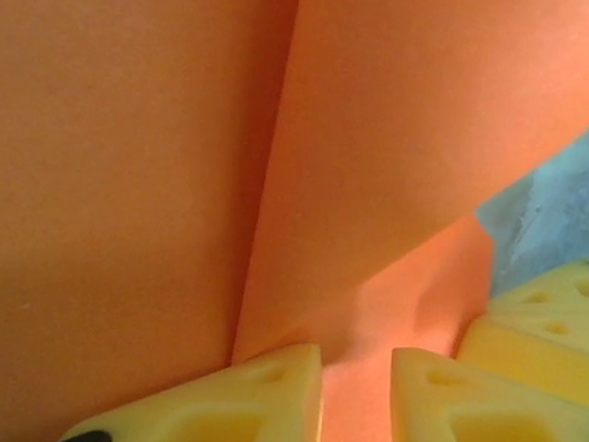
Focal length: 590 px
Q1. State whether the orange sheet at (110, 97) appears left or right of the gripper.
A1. Left.

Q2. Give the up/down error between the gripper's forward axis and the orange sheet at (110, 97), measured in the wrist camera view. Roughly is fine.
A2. Up: 51 mm.

